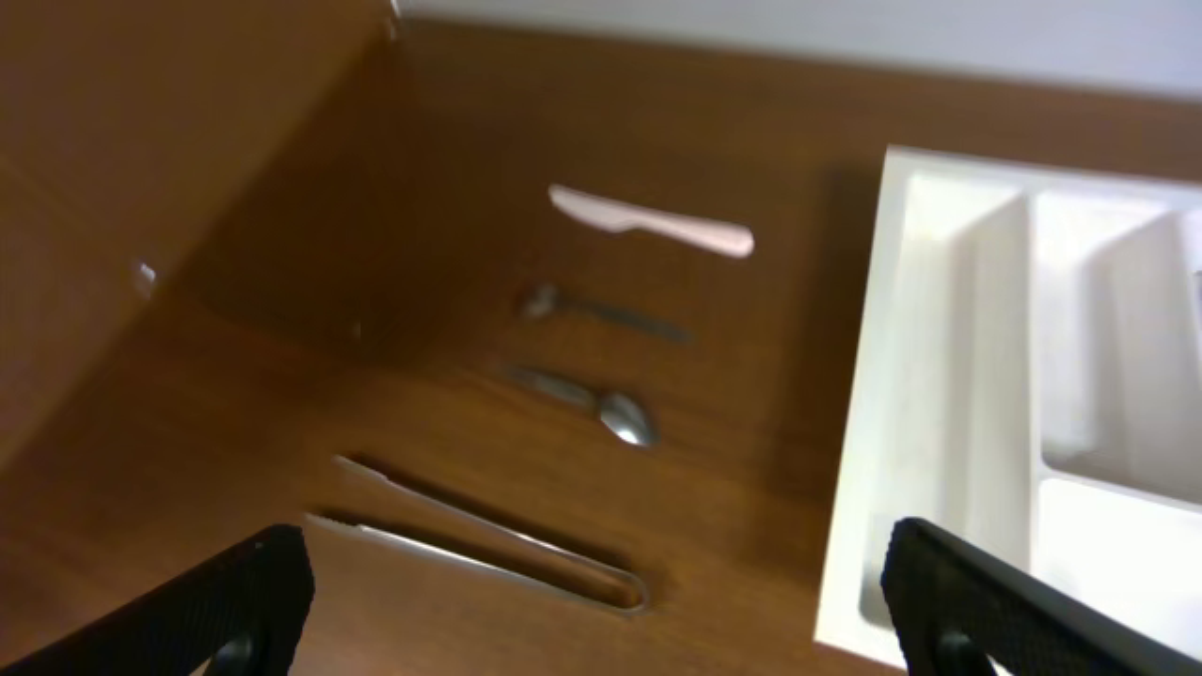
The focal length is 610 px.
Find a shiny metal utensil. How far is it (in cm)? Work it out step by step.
Pixel: (620, 412)
Edges: (542, 372), (659, 436)
Span in the image = sqrt((659 - 542)**2 + (436 - 372)**2) = 133 px
Actual span ~ 9.5 cm
Depth = focal length * actual span / span in the image = 610 * 9.5 / 133 = 43.6 cm
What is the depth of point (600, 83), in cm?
58.5
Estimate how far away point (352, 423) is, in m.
0.43
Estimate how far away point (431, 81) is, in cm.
62.2
